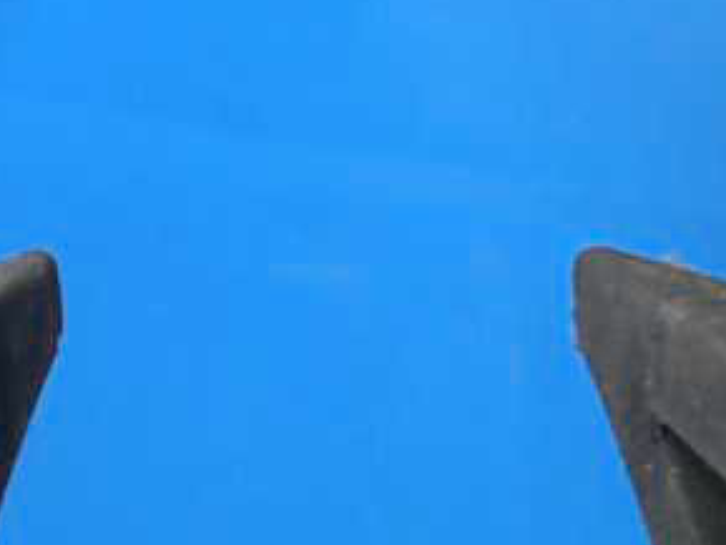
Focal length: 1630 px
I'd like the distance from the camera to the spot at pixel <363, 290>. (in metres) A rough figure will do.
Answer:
0.54 metres
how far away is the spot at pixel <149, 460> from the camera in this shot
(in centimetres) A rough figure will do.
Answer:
48 centimetres
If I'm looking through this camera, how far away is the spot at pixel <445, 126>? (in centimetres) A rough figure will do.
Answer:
61 centimetres
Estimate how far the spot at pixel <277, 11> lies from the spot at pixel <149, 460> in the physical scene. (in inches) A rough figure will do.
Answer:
9 inches
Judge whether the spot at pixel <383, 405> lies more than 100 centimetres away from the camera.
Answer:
No
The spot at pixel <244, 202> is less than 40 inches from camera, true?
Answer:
Yes
